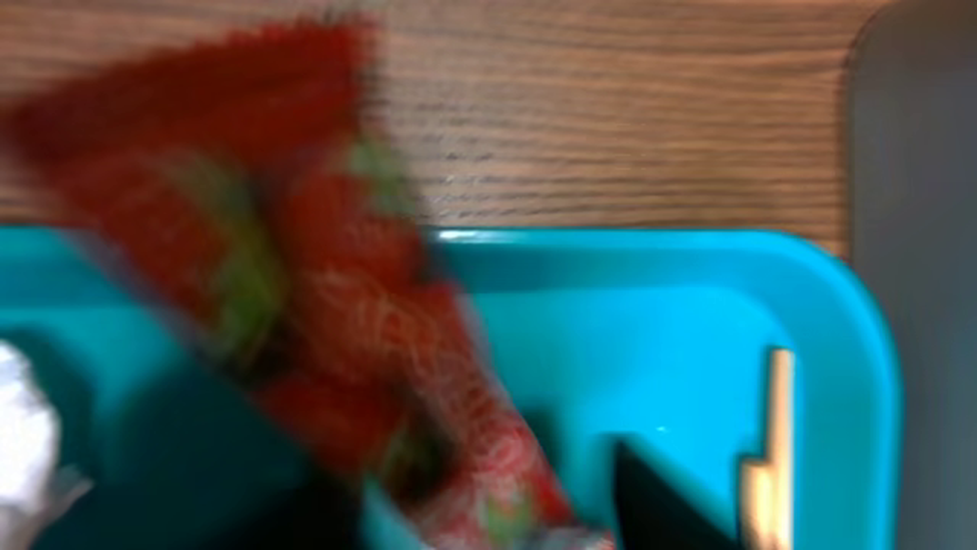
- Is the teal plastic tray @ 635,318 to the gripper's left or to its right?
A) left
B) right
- B)
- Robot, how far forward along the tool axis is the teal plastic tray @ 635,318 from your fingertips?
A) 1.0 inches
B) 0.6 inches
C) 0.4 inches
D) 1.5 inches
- D)
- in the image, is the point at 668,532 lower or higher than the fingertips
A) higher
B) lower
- B)
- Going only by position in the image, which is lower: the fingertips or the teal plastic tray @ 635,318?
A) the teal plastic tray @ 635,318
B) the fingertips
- B)
